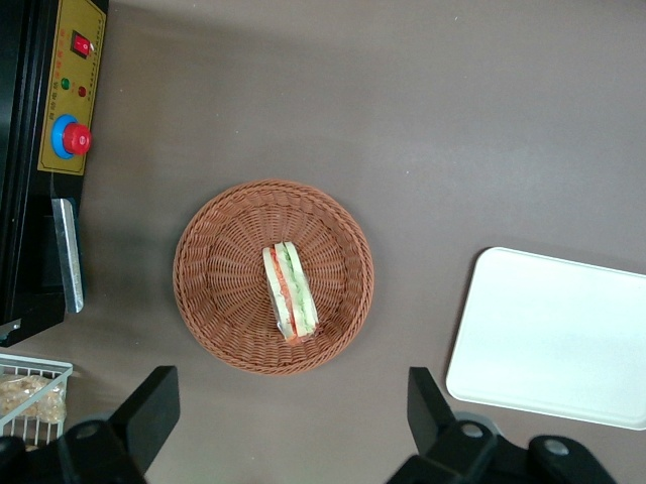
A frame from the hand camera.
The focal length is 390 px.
Need the closer of the point at (x=265, y=272) and the point at (x=144, y=384) to the camera.
Closer: the point at (x=144, y=384)
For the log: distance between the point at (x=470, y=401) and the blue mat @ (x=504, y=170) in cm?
I can't answer that: there isn't a blue mat in the photo.
Depth to the basket @ (x=217, y=273), please. Use cm.
61.0 centimetres or so.
The point at (x=132, y=378) is how far from the point at (x=222, y=151) in cm?
My estimate is 40.0 centimetres.
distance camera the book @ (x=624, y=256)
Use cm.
This photo doesn't show any book.
